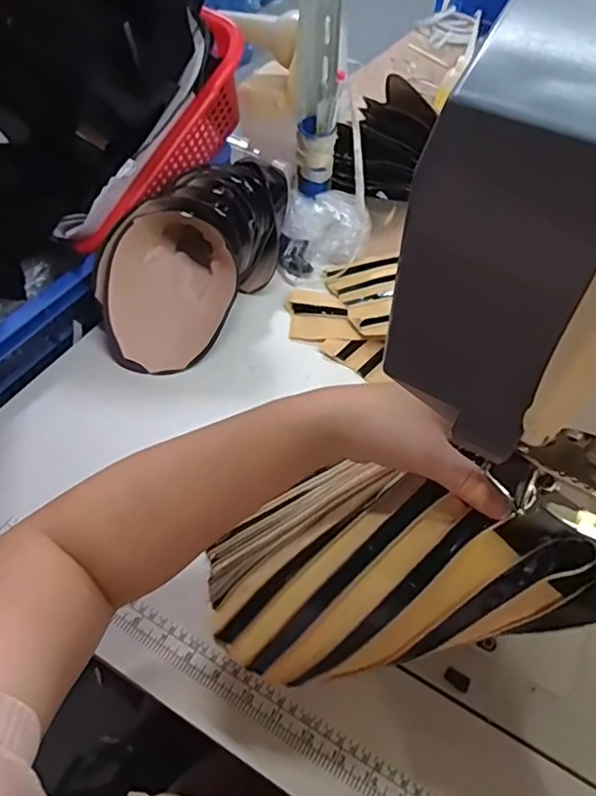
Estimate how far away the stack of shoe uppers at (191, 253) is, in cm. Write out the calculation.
Endpoints: (275, 166), (110, 353)
Real span ~ 28.3 cm
Span in the image = sqrt((275 - 110)**2 + (353 - 166)**2) = 249 px
Focal length ~ 570 px
Depth = focal length * real span / span in the image = 570 * 28.3 / 249 = 64.8 cm
